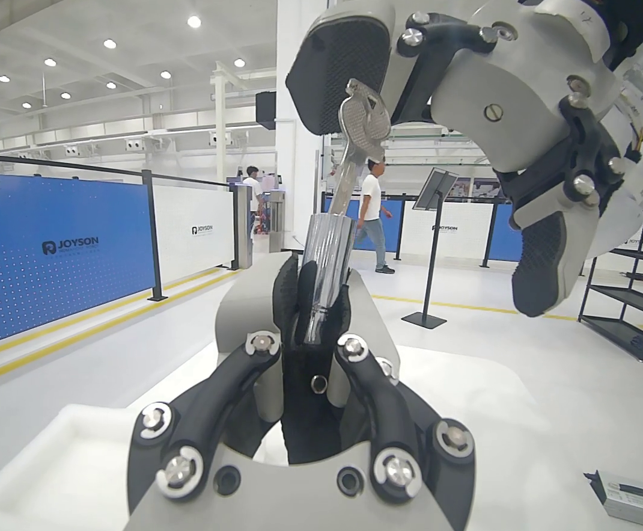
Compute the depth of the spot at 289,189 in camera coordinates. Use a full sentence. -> The spot at 289,189 is at a depth of 511.4 centimeters.
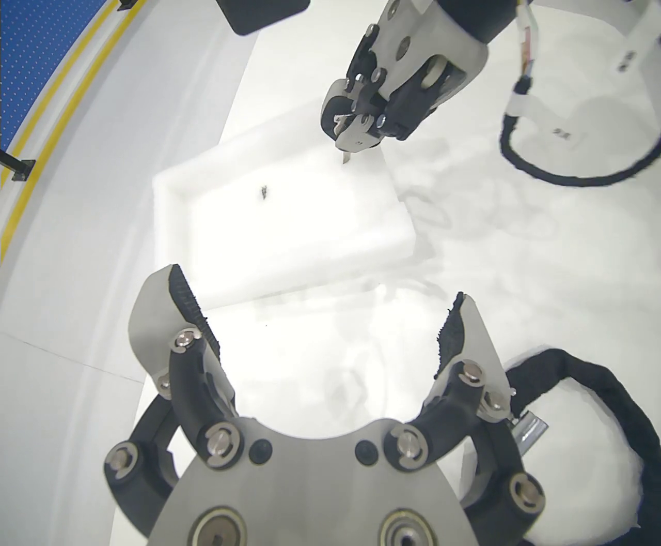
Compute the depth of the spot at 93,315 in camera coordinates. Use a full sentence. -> The spot at 93,315 is at a depth of 100.6 centimeters.
